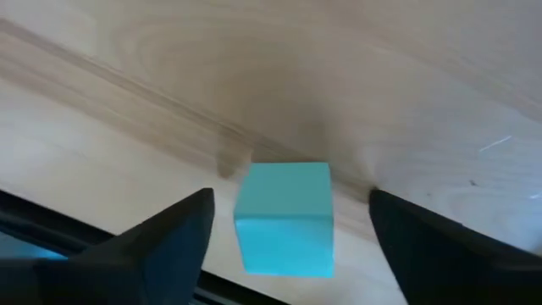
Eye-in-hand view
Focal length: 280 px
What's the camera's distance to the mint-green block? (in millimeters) Maybe 81 mm.
